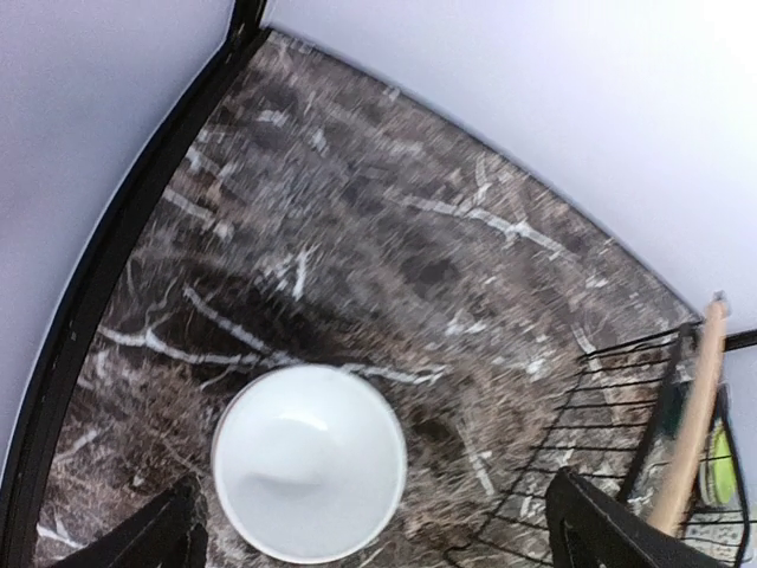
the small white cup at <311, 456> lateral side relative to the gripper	Left.
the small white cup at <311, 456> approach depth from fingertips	5.0 in.
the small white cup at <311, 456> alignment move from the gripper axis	Left 1.6 in and down 4.9 in.
